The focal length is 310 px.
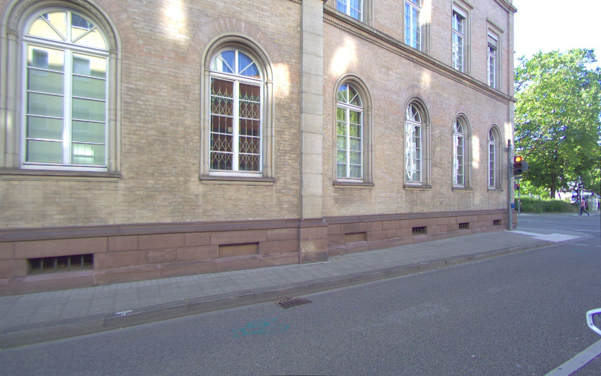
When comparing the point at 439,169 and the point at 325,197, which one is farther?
the point at 439,169

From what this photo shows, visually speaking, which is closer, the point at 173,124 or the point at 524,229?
the point at 173,124

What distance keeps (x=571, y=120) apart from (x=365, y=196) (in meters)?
30.8

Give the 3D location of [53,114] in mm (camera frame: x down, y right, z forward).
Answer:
(-1199, -4101, 5070)

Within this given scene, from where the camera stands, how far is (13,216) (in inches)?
184

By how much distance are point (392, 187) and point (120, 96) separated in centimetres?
732

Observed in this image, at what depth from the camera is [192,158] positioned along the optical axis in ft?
19.4

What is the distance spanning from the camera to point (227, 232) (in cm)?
612

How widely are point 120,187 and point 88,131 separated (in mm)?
1339

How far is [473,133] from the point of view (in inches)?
497

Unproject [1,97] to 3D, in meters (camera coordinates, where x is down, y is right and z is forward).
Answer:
(-1.33, -4.50, 4.60)

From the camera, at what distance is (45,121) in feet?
17.8

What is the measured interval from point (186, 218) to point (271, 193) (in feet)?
5.89

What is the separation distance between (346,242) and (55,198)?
20.0 feet

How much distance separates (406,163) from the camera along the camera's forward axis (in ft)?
34.0

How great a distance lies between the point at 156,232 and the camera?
551cm

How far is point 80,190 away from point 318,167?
4531mm

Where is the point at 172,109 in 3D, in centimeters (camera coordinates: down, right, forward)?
(-143, -241, 567)

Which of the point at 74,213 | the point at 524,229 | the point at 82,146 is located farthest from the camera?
the point at 524,229

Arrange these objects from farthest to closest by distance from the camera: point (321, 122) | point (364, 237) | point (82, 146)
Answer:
1. point (364, 237)
2. point (321, 122)
3. point (82, 146)

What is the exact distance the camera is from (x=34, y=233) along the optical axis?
471 centimetres

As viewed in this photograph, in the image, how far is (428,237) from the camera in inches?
405

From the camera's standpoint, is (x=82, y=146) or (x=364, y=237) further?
(x=364, y=237)
